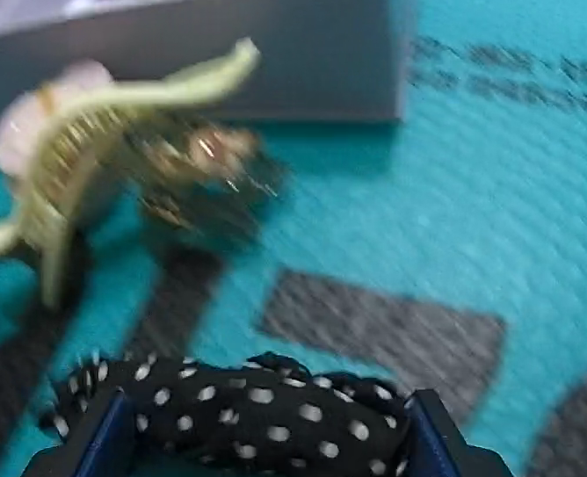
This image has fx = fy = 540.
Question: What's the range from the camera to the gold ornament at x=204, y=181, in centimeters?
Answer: 15.8 cm

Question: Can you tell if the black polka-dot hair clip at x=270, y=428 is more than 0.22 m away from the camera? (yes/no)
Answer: no

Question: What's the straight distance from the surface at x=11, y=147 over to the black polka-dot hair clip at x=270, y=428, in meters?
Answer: 0.143 m

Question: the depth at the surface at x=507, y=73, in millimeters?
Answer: 197 mm

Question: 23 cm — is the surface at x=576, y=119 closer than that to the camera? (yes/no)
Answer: yes

